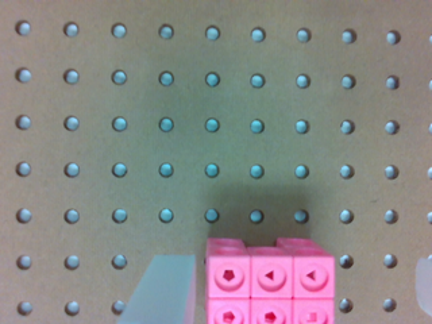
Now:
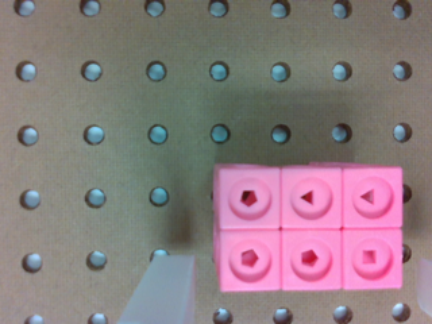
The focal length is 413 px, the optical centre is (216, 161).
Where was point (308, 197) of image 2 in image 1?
[270, 275]
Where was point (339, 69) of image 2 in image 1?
[300, 169]
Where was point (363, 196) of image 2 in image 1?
[308, 274]
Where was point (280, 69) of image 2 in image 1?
[257, 168]
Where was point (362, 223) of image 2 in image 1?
[306, 294]
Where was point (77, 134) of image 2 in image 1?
[107, 215]
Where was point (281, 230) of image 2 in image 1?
[251, 298]
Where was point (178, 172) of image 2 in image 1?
[181, 244]
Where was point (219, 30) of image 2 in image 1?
[212, 141]
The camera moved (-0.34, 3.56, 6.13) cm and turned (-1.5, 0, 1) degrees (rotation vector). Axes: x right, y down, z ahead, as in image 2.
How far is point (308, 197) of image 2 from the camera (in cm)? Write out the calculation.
Same point in image 1: (270, 275)
Lens distortion: small
With the camera's turn undone = (270, 275) rotated by (1.5, 0, -1) degrees = (272, 262)
Parallax in y = 262 - 197 = 65 px
Pixels from centre = 262 - 161 = 101 px
Depth = (focal length * move down - pixels from centre * move ahead) / parallax = (413 * 3.56 - 101 * 6.13) / 65 = (1470.28 - 619.13) / 65 = 851.15 / 65 = 13.1 cm
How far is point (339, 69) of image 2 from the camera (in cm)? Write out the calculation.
Same point in image 1: (300, 169)
Lens distortion: small
With the camera's turn undone = (300, 169) rotated by (1.5, 0, -1) degrees = (300, 157)
Parallax in y = 157 - 69 = 88 px
Pixels from centre = 157 - 161 = -4 px
Depth = (focal length * move down - pixels from centre * move ahead) / parallax = (413 * 3.56 - (-4) * 6.13) / 88 = (1470.28 - (-24.52)) / 88 = 1494.8 / 88 = 17.0 cm
